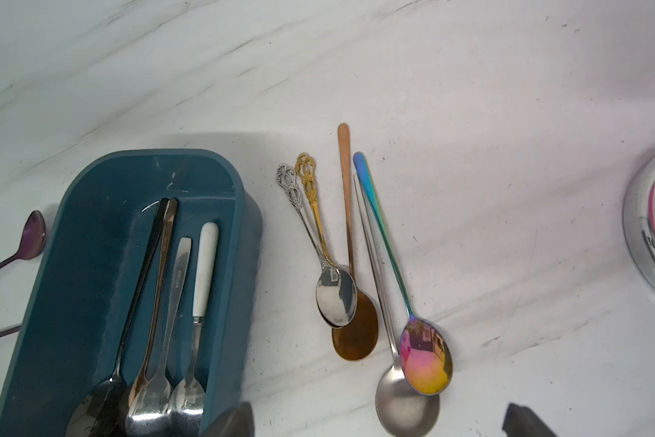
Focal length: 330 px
To open up space between the gripper and the dark teal storage box @ (63, 355), which way should the gripper move sideways?

right

Robot gripper question: is the rose-gold spoon @ (34, 230) more than 20 centimetres from the fingertips in a straight line? Write 1 for yes and 0 for no.

1

To bring the silver spoon @ (336, 291) to the rose-gold spoon @ (34, 230), should the robot move it toward the left or the right side of the image?

left

Advancing 30 centimetres: do the gripper fingertips pass the silver spoon @ (336, 291)? Write 1 for yes and 0 for no.

1

Moving the rose-gold spoon @ (34, 230) toward the dark teal storage box @ (63, 355): up or down, as seen in the picture?

down

